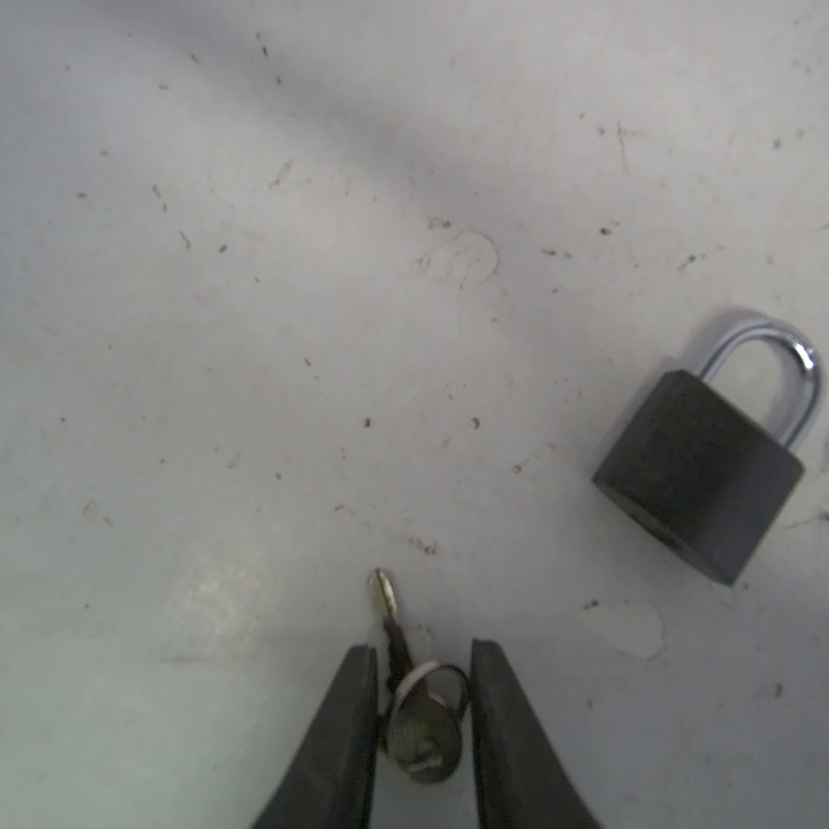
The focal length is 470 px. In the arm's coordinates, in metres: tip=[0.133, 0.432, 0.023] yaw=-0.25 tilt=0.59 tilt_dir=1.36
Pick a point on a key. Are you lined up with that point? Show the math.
Key: pixel (423, 724)
Where the gripper would land: (414, 667)
Offset right in the image ≈ 0.001 m
Offset up in the image ≈ -0.008 m
Image right, in the arm's axes = (cos(yaw), sin(yaw)) = (cos(-0.25), sin(-0.25)) = (0.969, -0.247)
Image up, in the arm's axes = (-sin(yaw), cos(yaw)) = (0.247, 0.969)
Move = offset right · image right + offset up · image up = 0.001 · (0.969, -0.247) + (-0.008) · (0.247, 0.969) = (-0.001, -0.008) m
Goal = tip + move = (0.133, 0.432) + (-0.001, -0.008) = (0.132, 0.424) m
Length of the move = √((-0.001)² + (-0.008)²) = 0.008 m
Lined up (within 0.02 m)? 0.008 < 0.02, so yes
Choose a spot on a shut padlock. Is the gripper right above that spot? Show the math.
Shut padlock: pixel (696, 465)
Where the gripper would land: (414, 667)
Offset right in the image ≈ 0.056 m
Offset up in the image ≈ 0.038 m
Image right, in the arm's axes = (cos(yaw), sin(yaw)) = (cos(-0.25), sin(-0.25)) = (0.969, -0.247)
Image up, in the arm's axes = (-sin(yaw), cos(yaw)) = (0.247, 0.969)
Move = offset right · image right + offset up · image up = 0.056 · (0.969, -0.247) + 0.038 · (0.247, 0.969) = (0.064, 0.023) m
Goal = tip + move = (0.133, 0.432) + (0.064, 0.023) = (0.197, 0.455) m
Length of the move = √(0.064² + 0.023²) = 0.068 m
Lined up (within 0.02 m)? 0.068 ≥ 0.02, so no
